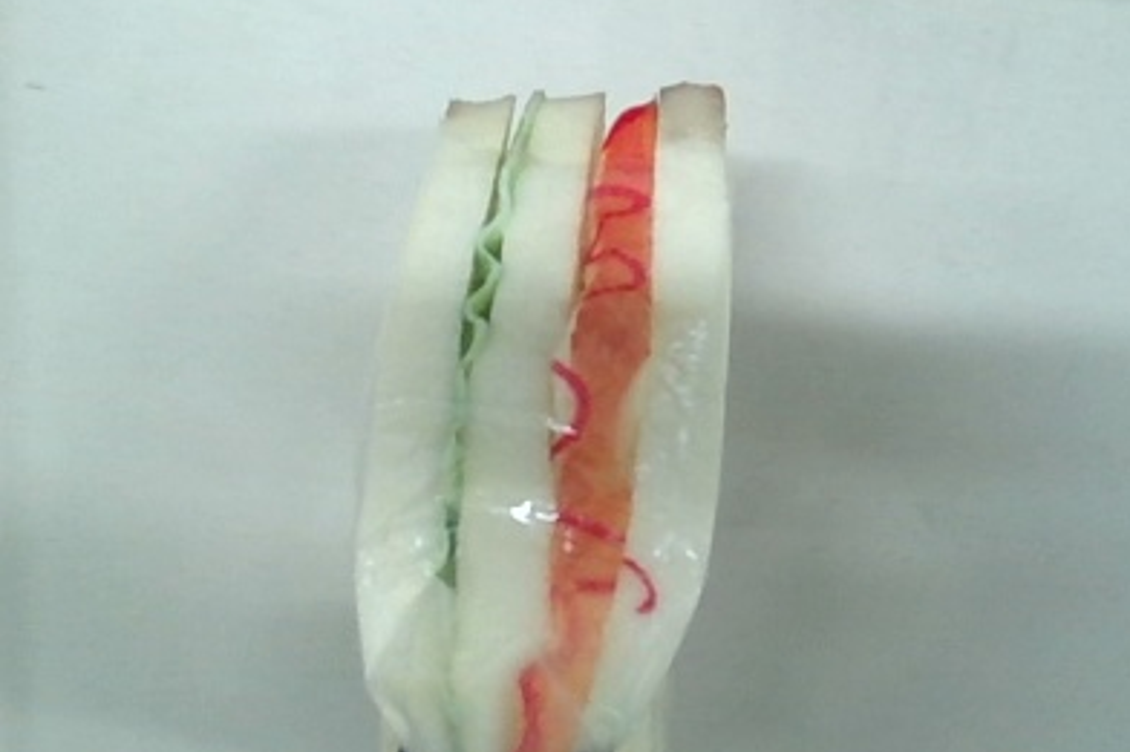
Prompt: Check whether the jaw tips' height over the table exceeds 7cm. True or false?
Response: True.

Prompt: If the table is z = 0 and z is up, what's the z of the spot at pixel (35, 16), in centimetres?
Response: 0.0

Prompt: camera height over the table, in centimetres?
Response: 24.8

